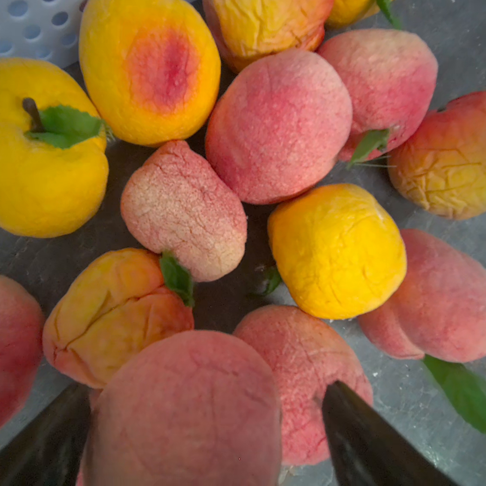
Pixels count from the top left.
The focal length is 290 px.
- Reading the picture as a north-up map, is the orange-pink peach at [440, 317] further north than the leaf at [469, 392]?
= yes
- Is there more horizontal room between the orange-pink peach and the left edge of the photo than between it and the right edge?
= yes
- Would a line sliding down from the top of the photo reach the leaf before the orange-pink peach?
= no
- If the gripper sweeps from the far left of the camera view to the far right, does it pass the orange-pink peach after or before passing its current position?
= after
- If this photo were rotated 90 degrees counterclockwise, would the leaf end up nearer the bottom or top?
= top
